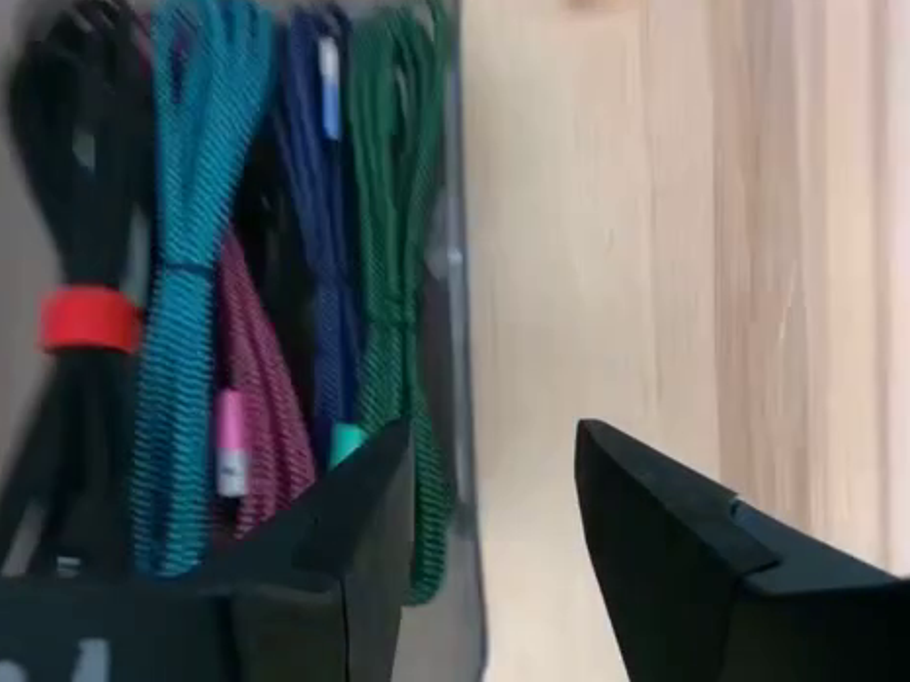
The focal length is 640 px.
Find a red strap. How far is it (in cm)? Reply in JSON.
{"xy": [88, 319], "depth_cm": 15.5}
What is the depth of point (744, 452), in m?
0.20
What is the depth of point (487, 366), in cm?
20.8
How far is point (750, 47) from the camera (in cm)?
19.8
